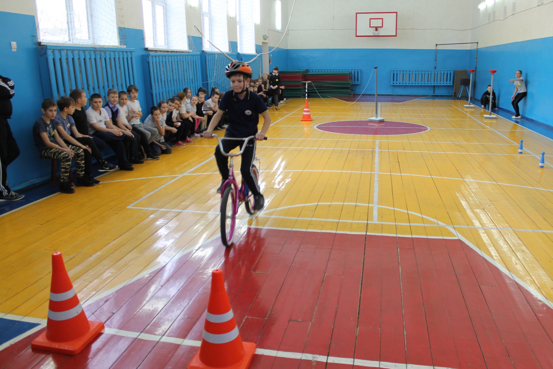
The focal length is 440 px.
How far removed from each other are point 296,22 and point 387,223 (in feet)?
58.2

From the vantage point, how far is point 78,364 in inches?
95.7

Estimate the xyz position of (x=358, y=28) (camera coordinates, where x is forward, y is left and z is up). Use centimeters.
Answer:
(1962, -361, 691)

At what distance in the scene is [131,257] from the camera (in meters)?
3.76

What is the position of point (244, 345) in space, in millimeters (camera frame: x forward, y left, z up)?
(2518, 182, -915)

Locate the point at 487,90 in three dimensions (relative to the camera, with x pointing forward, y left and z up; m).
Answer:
(14.55, -6.93, 3.08)

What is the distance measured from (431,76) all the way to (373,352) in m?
18.9

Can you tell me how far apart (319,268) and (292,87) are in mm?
16126

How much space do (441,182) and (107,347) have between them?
15.5 ft

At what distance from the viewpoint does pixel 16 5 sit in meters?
5.68

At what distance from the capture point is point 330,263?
11.9ft

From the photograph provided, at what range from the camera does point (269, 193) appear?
5586 millimetres

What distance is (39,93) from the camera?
6.16 m

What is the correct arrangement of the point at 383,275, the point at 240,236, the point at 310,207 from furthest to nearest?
1. the point at 310,207
2. the point at 240,236
3. the point at 383,275

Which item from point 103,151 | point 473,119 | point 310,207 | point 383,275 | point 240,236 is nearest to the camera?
point 383,275

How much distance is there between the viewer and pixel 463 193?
5438 mm

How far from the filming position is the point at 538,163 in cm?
692

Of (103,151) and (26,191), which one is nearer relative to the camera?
(26,191)

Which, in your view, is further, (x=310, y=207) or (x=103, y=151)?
(x=103, y=151)

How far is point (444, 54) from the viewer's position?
1925cm

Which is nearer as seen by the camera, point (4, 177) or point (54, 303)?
point (54, 303)

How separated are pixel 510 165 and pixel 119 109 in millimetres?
6239

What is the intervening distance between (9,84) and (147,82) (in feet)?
12.6
